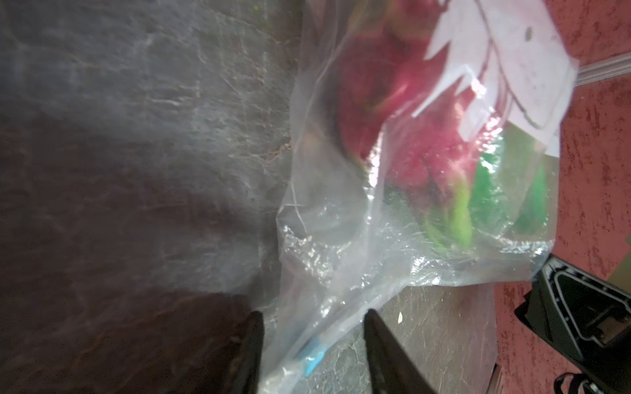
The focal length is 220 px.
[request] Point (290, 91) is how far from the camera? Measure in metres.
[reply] 0.12m from the camera.
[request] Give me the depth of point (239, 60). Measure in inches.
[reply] About 4in.
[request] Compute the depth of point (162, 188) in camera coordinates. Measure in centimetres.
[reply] Its depth is about 8cm.
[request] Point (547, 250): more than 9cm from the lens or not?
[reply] Yes
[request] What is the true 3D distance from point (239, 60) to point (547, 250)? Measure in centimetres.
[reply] About 25cm, straight-line.
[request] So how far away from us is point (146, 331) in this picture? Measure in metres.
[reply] I'd say 0.07m.
